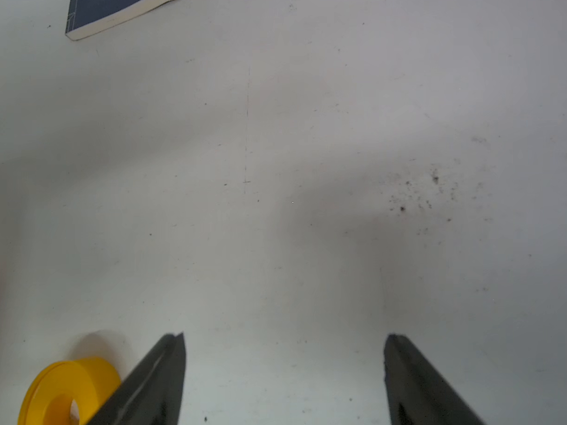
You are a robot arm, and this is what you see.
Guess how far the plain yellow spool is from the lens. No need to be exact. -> 0.17 meters
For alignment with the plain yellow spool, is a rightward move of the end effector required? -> no
